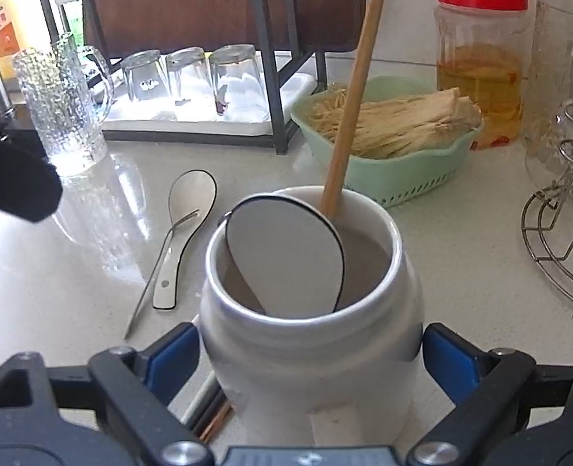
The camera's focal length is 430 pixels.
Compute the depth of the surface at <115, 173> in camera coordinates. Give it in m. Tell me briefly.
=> It's 0.451 m away.
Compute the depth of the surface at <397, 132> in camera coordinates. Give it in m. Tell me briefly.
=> It's 0.312 m away.
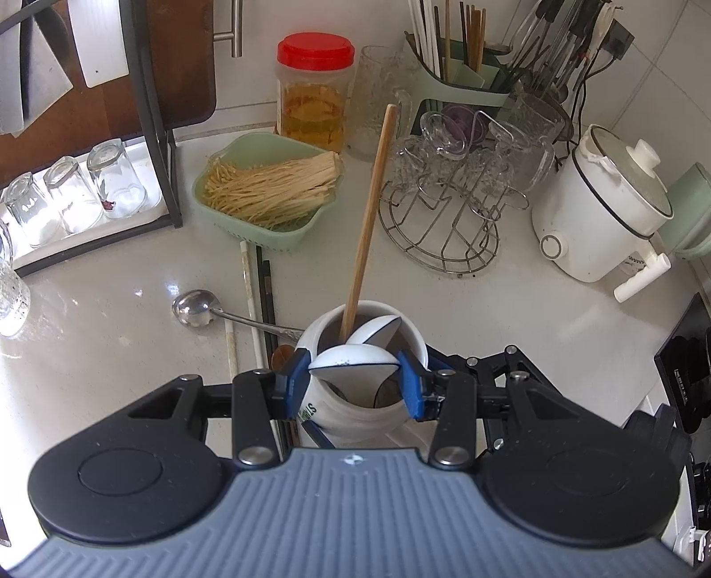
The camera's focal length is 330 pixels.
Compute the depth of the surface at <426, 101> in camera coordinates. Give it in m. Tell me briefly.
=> It's 0.388 m away.
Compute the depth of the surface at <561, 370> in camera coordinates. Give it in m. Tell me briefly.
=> It's 0.346 m away.
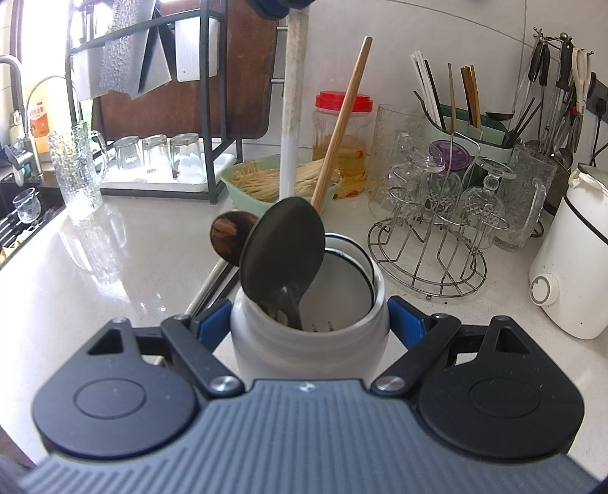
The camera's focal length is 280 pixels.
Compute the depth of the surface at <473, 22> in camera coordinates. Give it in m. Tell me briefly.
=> It's 0.335 m away.
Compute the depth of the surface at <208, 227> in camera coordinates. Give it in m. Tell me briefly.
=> It's 0.373 m away.
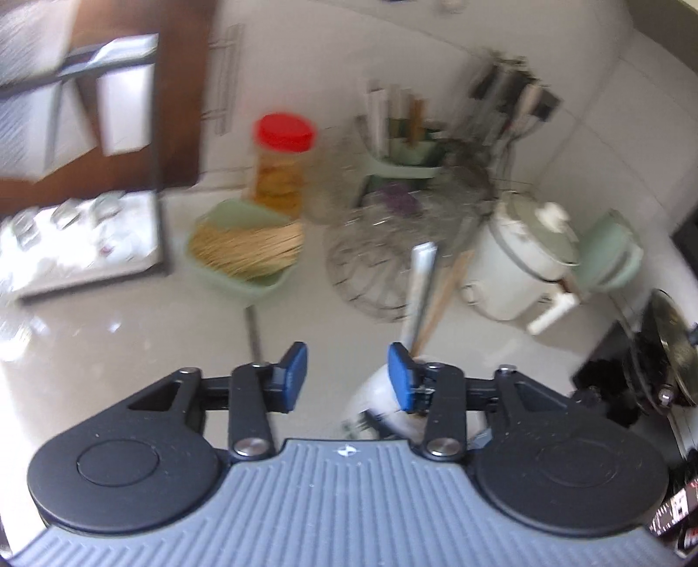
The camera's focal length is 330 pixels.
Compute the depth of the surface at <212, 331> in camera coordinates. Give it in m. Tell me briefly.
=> It's 0.383 m away.
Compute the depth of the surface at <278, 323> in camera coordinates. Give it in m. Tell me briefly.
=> It's 0.423 m away.
